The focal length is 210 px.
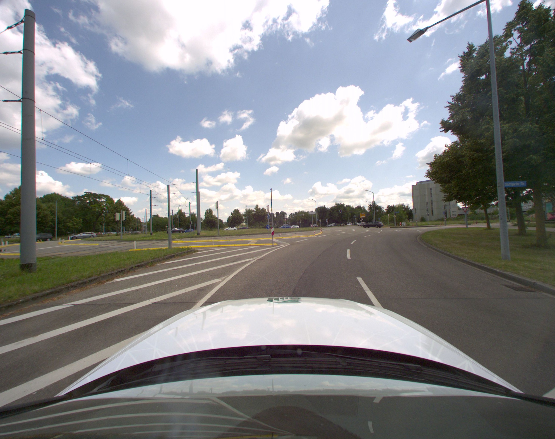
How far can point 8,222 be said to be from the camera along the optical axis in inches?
1652

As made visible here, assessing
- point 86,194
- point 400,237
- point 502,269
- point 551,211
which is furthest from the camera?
point 86,194

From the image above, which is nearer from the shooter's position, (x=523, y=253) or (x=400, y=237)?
(x=523, y=253)

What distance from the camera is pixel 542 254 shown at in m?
8.56

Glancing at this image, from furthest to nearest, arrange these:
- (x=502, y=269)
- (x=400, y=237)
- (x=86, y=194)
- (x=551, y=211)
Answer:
(x=86, y=194) → (x=551, y=211) → (x=400, y=237) → (x=502, y=269)

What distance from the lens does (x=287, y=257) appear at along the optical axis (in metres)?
9.16

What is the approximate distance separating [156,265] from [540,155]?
1583 cm

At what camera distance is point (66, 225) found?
62.4 m

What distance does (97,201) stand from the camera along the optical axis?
2480 inches

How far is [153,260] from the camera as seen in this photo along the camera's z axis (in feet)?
26.7

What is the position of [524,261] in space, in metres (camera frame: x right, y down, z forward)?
(8.25, 1.45, 7.06)

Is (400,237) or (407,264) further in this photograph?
(400,237)

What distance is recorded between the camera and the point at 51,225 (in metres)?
55.4

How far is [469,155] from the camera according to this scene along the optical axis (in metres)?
10.6

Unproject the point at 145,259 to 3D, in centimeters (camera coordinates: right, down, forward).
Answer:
(-513, 155, 782)

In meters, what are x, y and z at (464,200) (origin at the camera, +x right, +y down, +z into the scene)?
(15.17, -1.48, 17.20)

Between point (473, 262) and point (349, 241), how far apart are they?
853cm

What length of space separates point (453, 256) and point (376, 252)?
2935 mm

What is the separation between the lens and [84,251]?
1412 cm

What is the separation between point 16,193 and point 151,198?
104 feet

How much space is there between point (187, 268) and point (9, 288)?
3.78m

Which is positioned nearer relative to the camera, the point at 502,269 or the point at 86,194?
the point at 502,269

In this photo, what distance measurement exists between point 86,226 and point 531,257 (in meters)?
99.6
